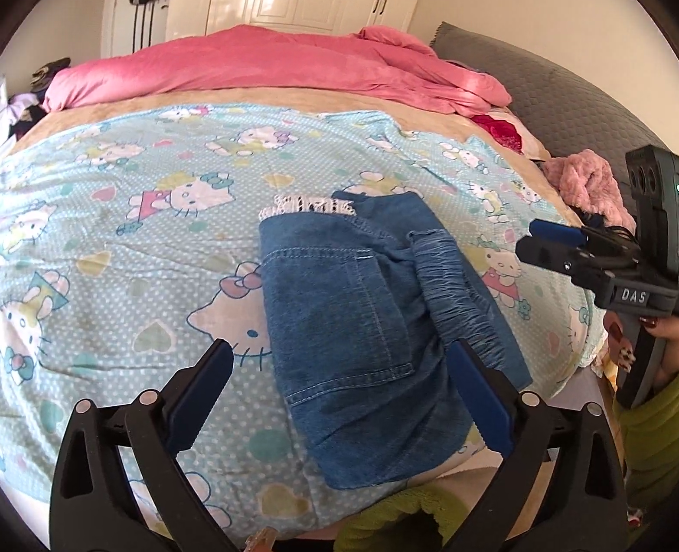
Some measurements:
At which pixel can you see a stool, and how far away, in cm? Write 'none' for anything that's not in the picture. none
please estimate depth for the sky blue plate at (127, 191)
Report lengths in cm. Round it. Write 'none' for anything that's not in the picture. none
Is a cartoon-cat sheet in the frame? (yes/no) yes
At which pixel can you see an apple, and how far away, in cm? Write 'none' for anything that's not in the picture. none
